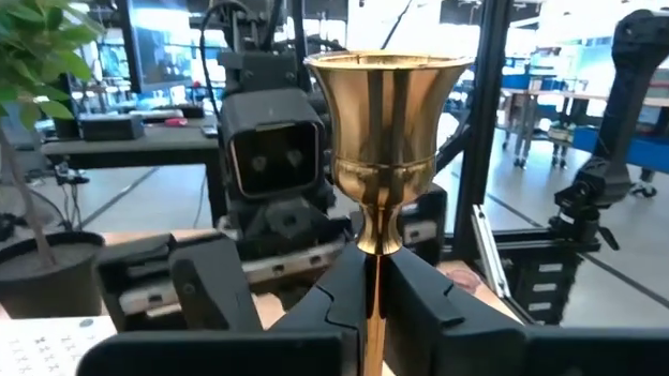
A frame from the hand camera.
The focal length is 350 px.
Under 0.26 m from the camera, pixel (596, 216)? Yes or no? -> no
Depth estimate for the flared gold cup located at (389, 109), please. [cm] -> The depth is 7.7 cm.
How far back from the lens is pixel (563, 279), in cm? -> The camera is 65.4 cm from pixel (563, 279).
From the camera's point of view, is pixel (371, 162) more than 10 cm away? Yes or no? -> no
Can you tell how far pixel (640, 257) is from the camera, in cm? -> It's about 246.3 cm away.
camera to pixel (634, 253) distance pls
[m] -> Its depth is about 2.530 m.
